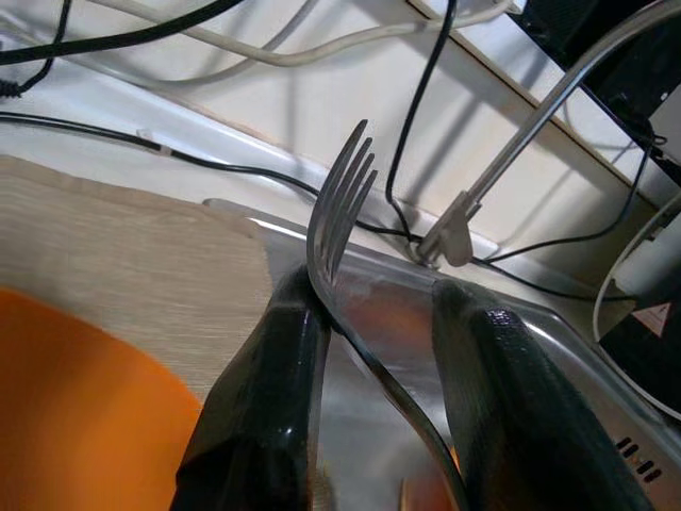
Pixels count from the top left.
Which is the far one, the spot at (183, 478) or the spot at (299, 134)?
the spot at (299, 134)
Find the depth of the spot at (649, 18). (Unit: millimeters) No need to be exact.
approx. 358 millimetres
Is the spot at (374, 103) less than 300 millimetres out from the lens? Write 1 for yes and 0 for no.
0
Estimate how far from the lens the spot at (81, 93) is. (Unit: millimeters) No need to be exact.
approx. 323 millimetres
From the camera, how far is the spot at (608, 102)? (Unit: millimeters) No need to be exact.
approx. 561 millimetres
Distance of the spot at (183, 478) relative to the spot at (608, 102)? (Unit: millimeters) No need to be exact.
approx. 668 millimetres
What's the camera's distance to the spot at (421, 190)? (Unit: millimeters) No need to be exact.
approx. 516 millimetres
